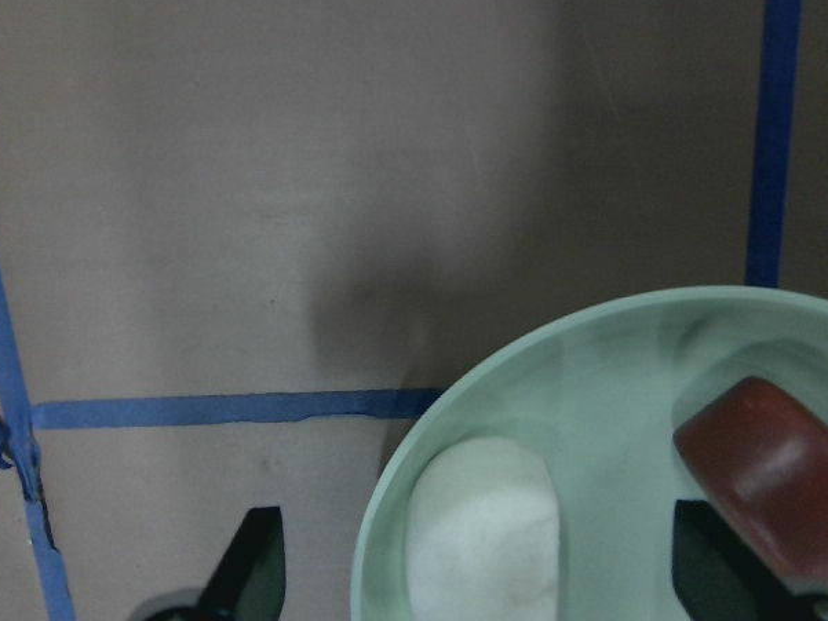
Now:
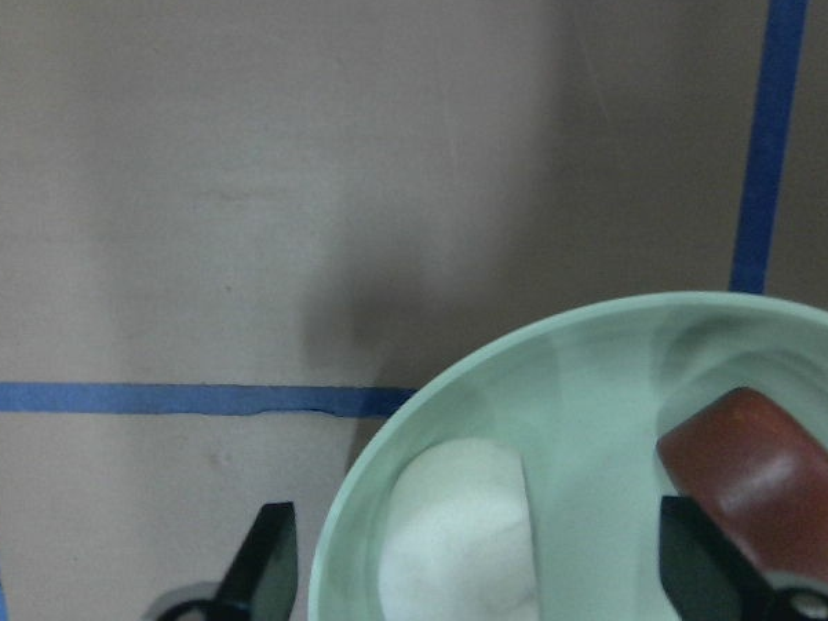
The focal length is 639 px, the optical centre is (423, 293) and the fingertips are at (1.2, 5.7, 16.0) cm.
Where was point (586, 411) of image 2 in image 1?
[602, 406]
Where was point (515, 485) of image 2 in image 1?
[537, 481]
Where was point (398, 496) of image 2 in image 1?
[426, 496]
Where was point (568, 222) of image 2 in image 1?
[583, 223]
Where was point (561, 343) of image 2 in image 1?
[573, 342]
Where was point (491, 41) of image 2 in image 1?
[505, 54]
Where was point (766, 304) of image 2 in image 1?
[772, 296]
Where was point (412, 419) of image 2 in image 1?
[437, 421]
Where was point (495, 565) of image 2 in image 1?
[518, 560]
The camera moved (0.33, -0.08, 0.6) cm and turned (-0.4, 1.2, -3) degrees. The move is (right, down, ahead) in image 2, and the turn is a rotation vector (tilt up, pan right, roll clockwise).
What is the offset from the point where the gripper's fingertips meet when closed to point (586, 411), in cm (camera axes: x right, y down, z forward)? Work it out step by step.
Match in image 1: (602, 406)
Lens distortion: small
Without the rotation = (602, 406) rotated by (0.4, -1.2, 3) degrees = (581, 410)
Shift in x = 581 - 586 = -5 px, too small to triangulate
Depth by eye ≈ 18.5 cm
Right of the camera = (x - centre x) · depth / focal length = (586 - 423) · 18.5 / 639 = 4.7 cm
Down from the camera = (y - centre y) · depth / focal length = (411 - 293) · 18.5 / 639 = 3.4 cm
Offset = (right, down, depth) - fingertips = (4.7, 3.4, 18.5) - (1.2, 5.7, 16.0) = (3.5, -2.3, 2.5) cm
Between the fingers? no
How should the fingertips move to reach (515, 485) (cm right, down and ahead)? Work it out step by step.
Match in image 1: (537, 481)
Lens distortion: small, but the parallax is too slight for a reliable depth
Depth by eye ≈ 17.0 cm
Right of the camera = (x - centre x) · depth / focal length = (515 - 423) · 17.0 / 639 = 2.4 cm
Down from the camera = (y - centre y) · depth / focal length = (485 - 293) · 17.0 / 639 = 5.1 cm
Offset = (right, down, depth) - fingertips = (2.4, 5.1, 17.0) - (1.2, 5.7, 16.0) = (1.2, -0.6, 1.0) cm
Between the fingers? maybe
